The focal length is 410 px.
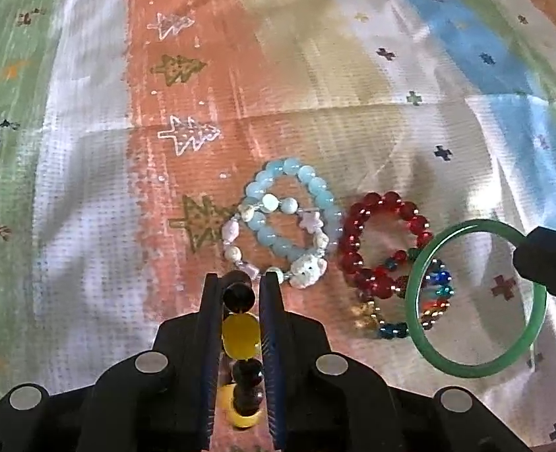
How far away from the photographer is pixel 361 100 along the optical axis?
30.9cm

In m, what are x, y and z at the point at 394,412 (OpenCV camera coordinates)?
(0.021, 0.034, 0.066)

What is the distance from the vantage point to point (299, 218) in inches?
9.94

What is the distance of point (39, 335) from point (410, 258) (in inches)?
8.85

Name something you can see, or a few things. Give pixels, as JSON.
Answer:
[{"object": "pale blue bead bracelet", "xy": [293, 209]}, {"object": "red bead bracelet", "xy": [378, 245]}, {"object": "white charm bracelet", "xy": [303, 268]}, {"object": "small multicoloured bead strand", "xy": [438, 294]}]

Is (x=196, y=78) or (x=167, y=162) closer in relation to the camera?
(x=167, y=162)

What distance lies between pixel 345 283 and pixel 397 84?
0.190m

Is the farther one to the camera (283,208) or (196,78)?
(196,78)

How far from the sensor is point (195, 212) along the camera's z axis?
0.794ft

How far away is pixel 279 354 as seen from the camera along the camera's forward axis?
0.084 m

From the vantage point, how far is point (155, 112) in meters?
0.272

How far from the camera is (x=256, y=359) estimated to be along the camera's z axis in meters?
0.116

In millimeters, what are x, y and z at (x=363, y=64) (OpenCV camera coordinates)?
(78, -139, 330)

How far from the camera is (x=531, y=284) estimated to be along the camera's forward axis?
0.835ft

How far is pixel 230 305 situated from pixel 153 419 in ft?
0.171

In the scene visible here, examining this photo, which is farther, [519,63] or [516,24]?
[516,24]

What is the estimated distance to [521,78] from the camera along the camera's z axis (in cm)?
37.6

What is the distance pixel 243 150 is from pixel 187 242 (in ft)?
0.255
